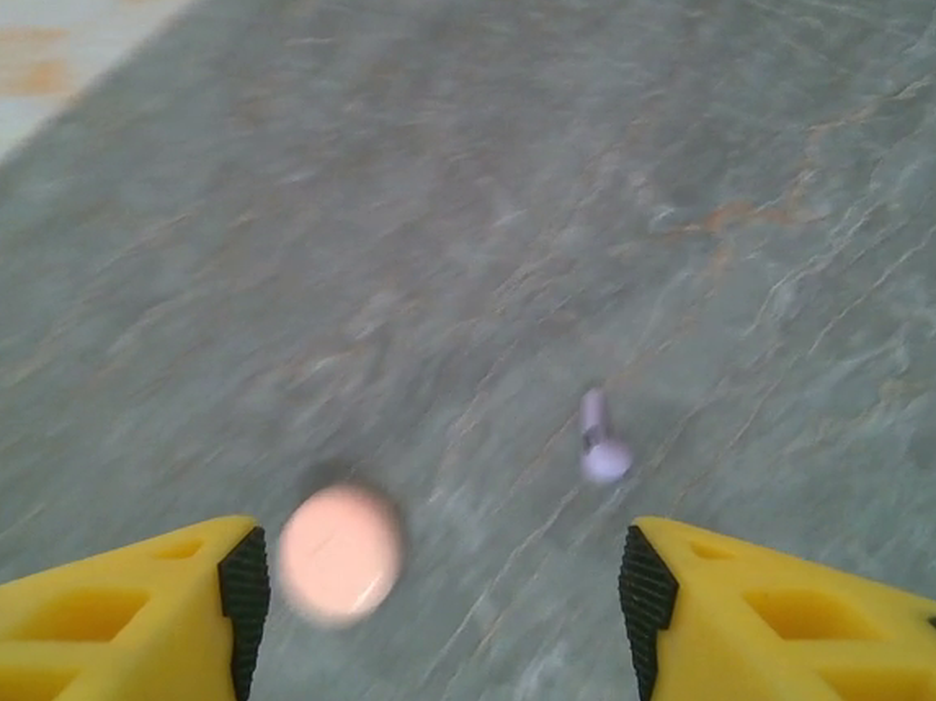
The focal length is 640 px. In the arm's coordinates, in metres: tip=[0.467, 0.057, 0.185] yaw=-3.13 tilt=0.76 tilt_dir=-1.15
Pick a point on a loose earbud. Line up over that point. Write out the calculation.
Loose earbud: pixel (603, 443)
Where the gripper would land: (595, 489)
Gap right in the image ≈ 0.005 m
Gap up in the image ≈ 0.016 m
Image right, in the arm's axes = (cos(yaw), sin(yaw)) = (cos(-3.13), sin(-3.13)) = (-1.000, -0.012)
Image up, in the arm's axes = (-sin(yaw), cos(yaw)) = (0.012, -1.000)
Move = gap right * image right + gap up * image up = 0.005 * (-1.000, -0.012) + 0.016 * (0.012, -1.000) = (-0.005, -0.016) m
New position = tip + move = (0.467, 0.057) + (-0.005, -0.016) = (0.462, 0.041) m
Length of the move = sqrt((-0.005)^2 + (-0.016)^2) = 0.017 m
Lined up to begin with (within 0.02 m)? 0.017 < 0.02, so yes
